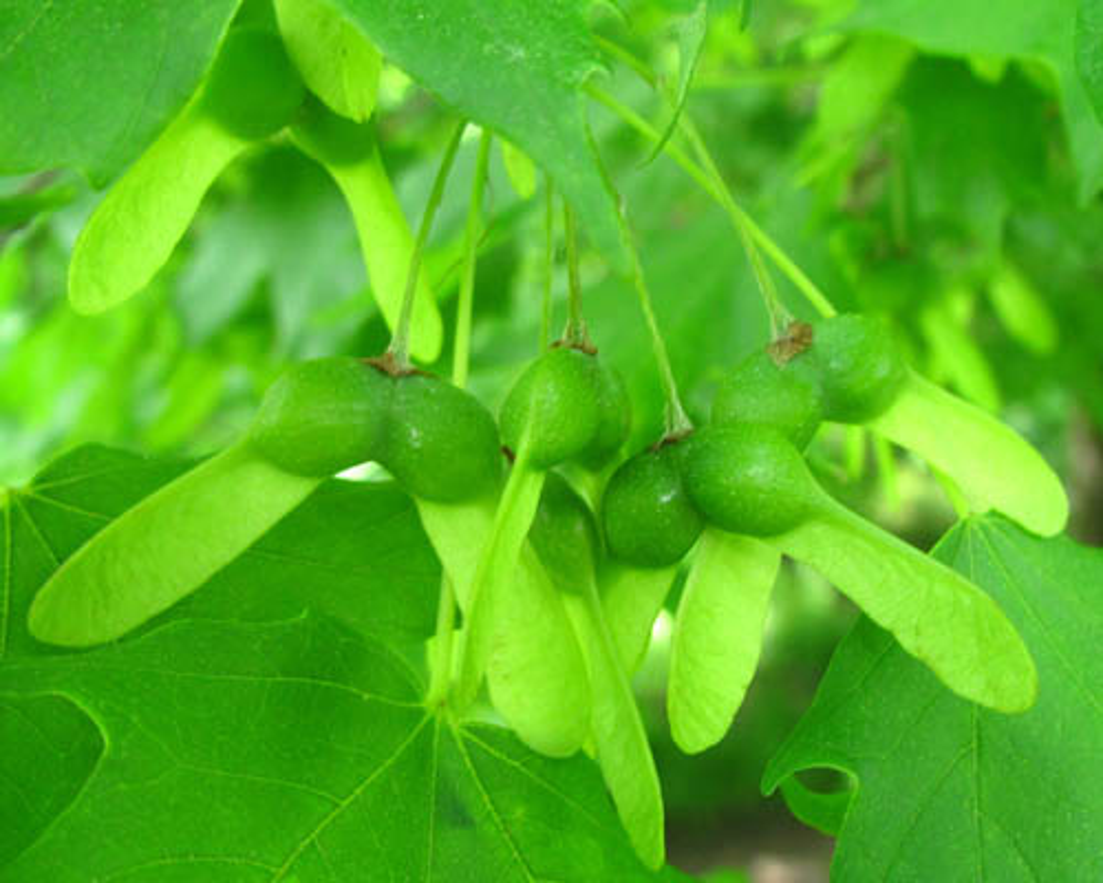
What's the as-the-crow-flies distance from the green seed @ <323, 416> to the leaf stem @ <462, 380>?
Answer: 0.012 m
Let me know the depth of the green seed @ <323, 416>.
Answer: 0.122 m
Please report the distance between the lens and the leaf stem @ <462, 380>.
Answer: 0.130 m
camera to the spot at <587, 471> distance pls
Answer: 0.132 m
depth from camera for the spot at <477, 12>
Answer: 0.106 m
Quick one: depth of the spot at <1048, 650>?
Answer: 0.133 m
